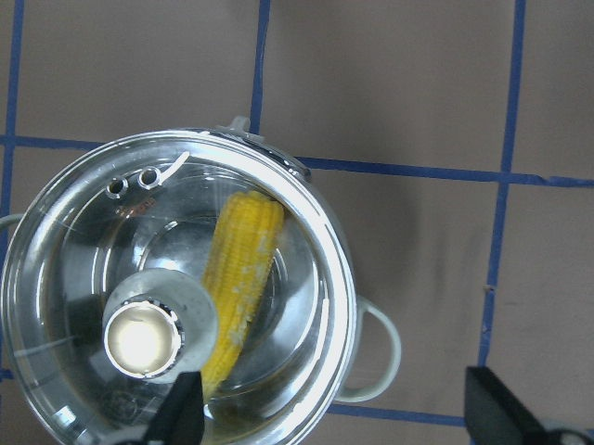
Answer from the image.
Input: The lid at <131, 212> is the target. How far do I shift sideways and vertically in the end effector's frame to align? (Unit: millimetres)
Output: Left by 150 mm and up by 48 mm
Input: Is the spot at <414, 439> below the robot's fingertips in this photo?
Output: Yes
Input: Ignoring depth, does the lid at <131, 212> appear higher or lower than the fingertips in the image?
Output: Higher
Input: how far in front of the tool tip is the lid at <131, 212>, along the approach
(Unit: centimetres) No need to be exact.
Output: 20 cm
